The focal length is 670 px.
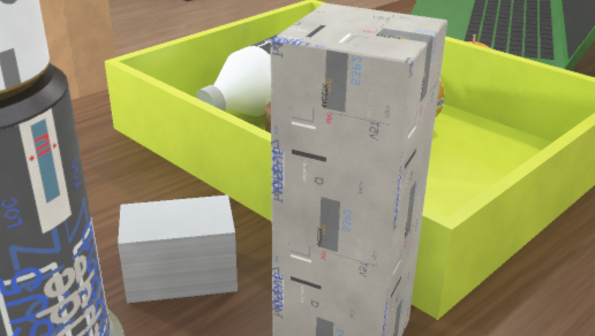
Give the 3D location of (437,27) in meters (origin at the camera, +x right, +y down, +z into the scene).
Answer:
(0.070, -0.071, 0.341)

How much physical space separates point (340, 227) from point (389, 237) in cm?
2.7

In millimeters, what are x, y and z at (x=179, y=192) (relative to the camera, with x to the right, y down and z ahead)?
(-105, 22, 592)

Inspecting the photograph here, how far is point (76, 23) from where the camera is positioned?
225.8 centimetres

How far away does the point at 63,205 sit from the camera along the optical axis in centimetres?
23.2

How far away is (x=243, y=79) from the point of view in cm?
65.2

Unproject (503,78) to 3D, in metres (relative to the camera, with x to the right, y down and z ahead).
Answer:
(0.208, -0.091, 0.689)

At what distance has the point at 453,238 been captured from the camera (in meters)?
0.43

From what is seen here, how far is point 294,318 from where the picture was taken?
0.41 m

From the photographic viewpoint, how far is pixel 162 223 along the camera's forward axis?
46.1 cm

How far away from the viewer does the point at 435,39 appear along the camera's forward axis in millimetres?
335

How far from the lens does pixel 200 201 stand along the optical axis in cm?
48.5

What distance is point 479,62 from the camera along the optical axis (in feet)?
2.30
